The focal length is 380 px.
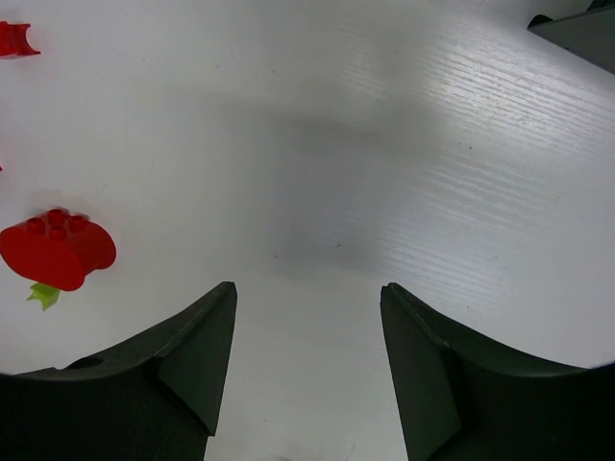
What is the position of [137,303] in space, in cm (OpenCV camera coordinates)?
(-13.4, 5.2, 28.5)

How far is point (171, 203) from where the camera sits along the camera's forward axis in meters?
0.242

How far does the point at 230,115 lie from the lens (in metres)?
0.211

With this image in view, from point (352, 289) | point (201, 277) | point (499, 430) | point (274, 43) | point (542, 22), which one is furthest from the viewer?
point (201, 277)

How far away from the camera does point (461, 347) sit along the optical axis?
3.26 inches

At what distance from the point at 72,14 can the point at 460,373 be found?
0.840 ft

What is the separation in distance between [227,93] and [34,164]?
15.1 centimetres

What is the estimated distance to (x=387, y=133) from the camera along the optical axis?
0.648 ft

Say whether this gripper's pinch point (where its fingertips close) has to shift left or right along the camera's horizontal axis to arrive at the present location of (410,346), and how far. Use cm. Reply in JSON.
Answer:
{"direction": "right", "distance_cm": 3.0}

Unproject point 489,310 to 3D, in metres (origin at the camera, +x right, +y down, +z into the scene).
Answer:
(0.106, 0.046, 0.227)

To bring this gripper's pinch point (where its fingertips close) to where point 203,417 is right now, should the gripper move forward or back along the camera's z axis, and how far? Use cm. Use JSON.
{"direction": "back", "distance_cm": 4.6}

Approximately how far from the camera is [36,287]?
28.8cm

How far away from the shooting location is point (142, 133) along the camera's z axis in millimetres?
226

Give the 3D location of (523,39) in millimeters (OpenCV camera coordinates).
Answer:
(94, -88, 169)

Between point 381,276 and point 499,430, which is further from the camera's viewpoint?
point 381,276

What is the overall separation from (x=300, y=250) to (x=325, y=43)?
0.117 m

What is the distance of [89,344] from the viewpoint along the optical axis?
1.037 feet

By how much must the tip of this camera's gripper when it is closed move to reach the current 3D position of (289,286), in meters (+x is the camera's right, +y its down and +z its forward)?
(-0.013, 0.012, 0.101)

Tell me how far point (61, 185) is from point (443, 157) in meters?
0.247

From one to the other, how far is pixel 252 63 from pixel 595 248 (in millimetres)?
207

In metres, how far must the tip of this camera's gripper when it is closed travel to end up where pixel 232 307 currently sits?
0.030

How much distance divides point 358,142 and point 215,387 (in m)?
0.140

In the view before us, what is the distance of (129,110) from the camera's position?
22.2 cm

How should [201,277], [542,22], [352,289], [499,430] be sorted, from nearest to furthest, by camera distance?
[499,430] → [542,22] → [352,289] → [201,277]

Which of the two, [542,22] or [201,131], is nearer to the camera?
[542,22]

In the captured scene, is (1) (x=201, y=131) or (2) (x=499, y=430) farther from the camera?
(1) (x=201, y=131)

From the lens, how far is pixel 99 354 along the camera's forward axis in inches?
3.17
